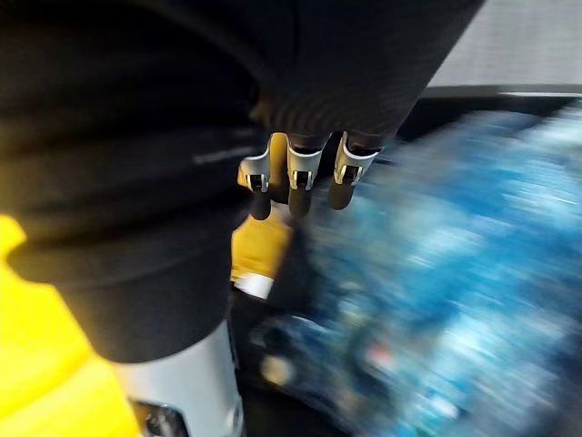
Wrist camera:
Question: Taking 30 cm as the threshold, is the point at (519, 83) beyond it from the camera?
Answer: No.

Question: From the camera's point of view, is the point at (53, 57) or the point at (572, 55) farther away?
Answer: The point at (572, 55).

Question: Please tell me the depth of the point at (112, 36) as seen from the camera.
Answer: 3.6 cm.

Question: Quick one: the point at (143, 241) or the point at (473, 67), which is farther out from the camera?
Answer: The point at (473, 67).

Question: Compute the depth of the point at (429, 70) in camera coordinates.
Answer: 6.4 cm.

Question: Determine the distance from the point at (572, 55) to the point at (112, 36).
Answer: 21.5 cm.

